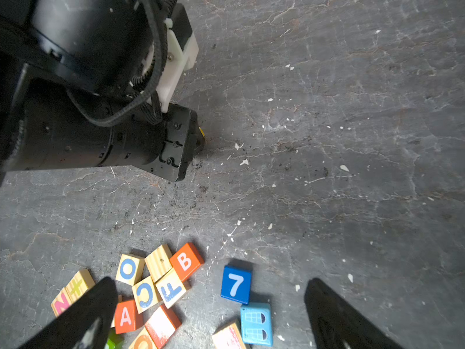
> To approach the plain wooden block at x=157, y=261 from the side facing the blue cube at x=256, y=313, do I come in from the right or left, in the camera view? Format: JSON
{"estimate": "right"}
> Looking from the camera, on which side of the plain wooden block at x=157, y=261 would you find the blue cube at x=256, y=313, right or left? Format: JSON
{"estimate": "right"}
